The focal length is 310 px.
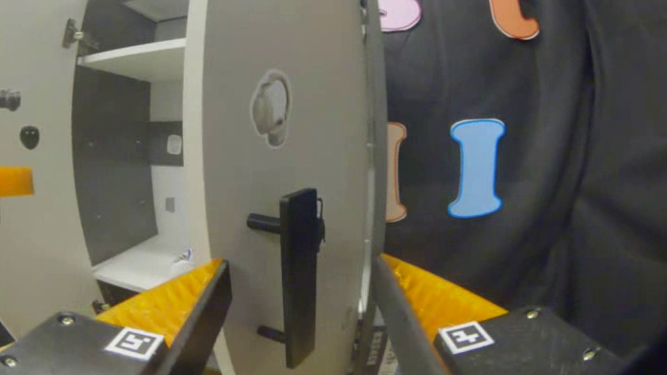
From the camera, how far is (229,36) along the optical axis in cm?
14.2

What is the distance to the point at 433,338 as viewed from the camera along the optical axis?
3.50 inches

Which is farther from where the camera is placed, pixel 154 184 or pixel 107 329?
pixel 154 184

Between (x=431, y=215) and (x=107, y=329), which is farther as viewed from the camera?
(x=431, y=215)

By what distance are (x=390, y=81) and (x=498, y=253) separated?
64.7 centimetres

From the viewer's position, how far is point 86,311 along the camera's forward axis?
38.4 centimetres

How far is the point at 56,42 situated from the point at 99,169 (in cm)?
28.9

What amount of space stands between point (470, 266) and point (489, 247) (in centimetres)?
8.1

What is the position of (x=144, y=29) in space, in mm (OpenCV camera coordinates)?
(-438, -401, 519)

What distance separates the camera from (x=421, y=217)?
2.686 feet

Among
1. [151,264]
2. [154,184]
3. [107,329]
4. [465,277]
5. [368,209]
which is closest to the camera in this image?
[107,329]

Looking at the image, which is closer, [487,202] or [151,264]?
[151,264]

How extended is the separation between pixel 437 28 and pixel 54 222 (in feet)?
3.26

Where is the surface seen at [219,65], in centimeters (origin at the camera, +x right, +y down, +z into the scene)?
(-5.9, -7.1, 13.9)

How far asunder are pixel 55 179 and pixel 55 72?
0.20m

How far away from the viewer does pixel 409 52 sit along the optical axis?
72.4cm

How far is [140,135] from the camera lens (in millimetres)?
603

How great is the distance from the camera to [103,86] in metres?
0.44

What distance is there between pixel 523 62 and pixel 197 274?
35.18 inches

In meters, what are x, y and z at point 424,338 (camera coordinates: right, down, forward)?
(0.032, 0.059, 0.089)

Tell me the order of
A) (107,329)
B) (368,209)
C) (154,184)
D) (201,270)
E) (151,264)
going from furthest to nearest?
(154,184)
(151,264)
(368,209)
(201,270)
(107,329)

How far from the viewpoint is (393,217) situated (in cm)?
83.7

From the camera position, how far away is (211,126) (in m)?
0.14
